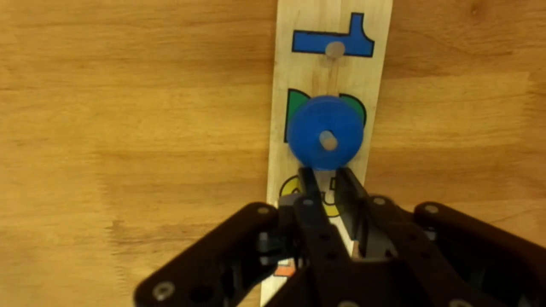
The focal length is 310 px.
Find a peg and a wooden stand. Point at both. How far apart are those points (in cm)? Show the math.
Peg: at (328, 140), depth ≈ 16.0 cm
Wooden stand: at (362, 79), depth ≈ 16.8 cm
Offset across the image ≈ 3.9 cm
Depth offset = 16.8 - 16.0 = 0.8 cm
Total distance = √(offset across the image² + depth offset²) = √(3.9² + 0.8²) = 4.0 cm
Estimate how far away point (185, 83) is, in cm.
17.0
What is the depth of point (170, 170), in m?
0.19
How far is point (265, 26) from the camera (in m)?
0.16
